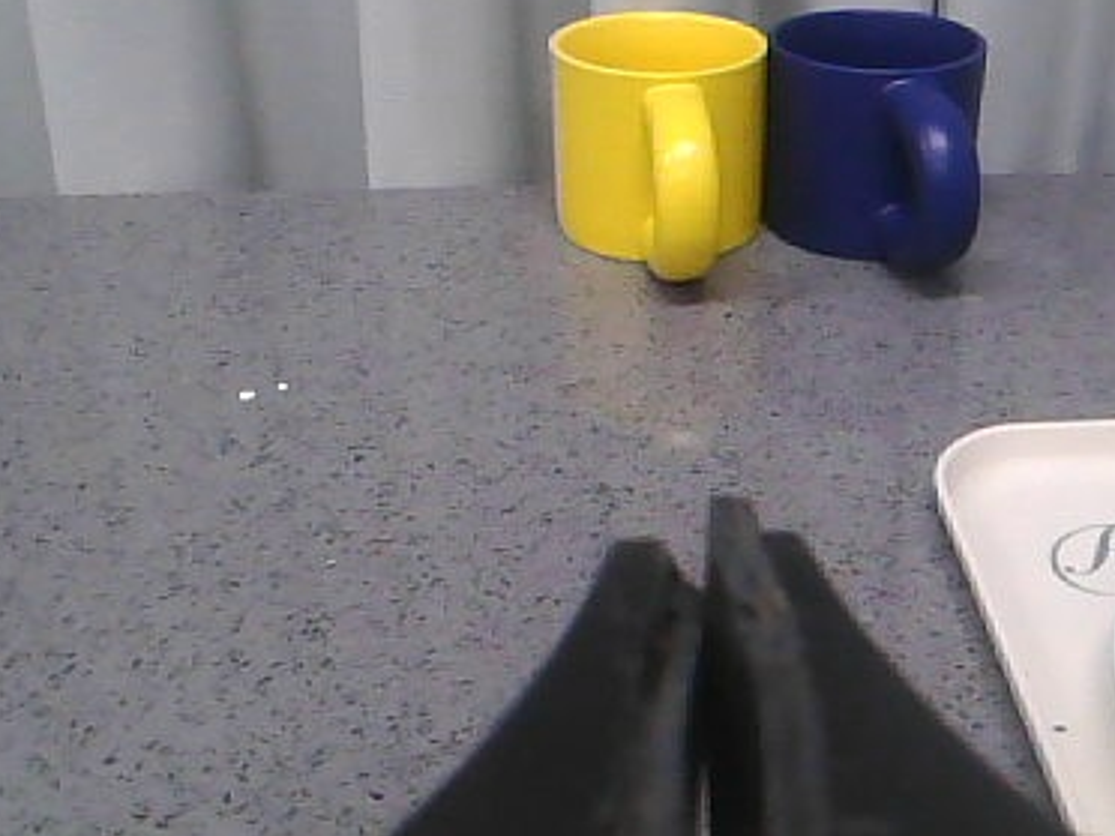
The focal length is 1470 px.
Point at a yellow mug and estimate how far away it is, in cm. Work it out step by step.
Pixel: (657, 88)
Edge pixels: (556, 146), (762, 146)
Size in pixels = 762 - 556 = 206 px
Actual size ≈ 8.5 cm
Depth = focal length · actual size / size in pixels = 1470 · 8.5 / 206 = 60.7 cm
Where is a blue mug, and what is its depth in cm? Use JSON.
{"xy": [870, 172], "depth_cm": 58.4}
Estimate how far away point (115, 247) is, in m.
0.61
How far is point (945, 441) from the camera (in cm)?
47.8
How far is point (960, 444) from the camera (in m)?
0.45
